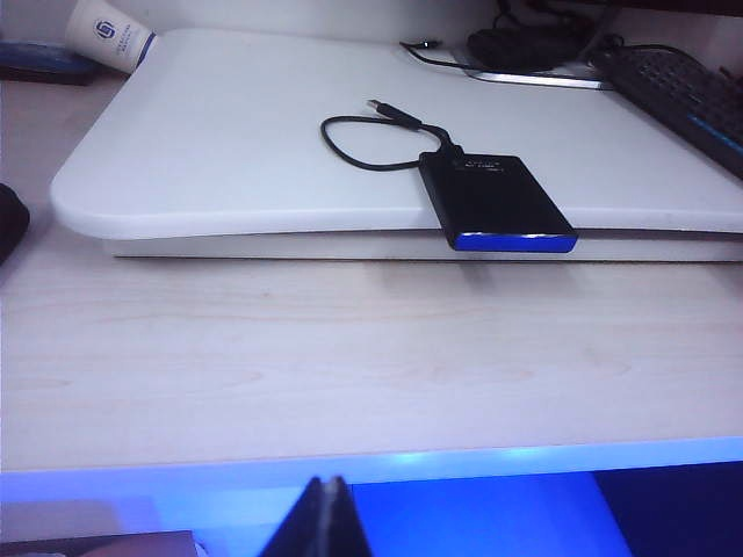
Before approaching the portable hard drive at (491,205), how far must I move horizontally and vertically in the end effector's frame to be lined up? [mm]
right 80 millimetres, down 47 millimetres
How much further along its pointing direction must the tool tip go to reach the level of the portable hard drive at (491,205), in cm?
26.5 centimetres
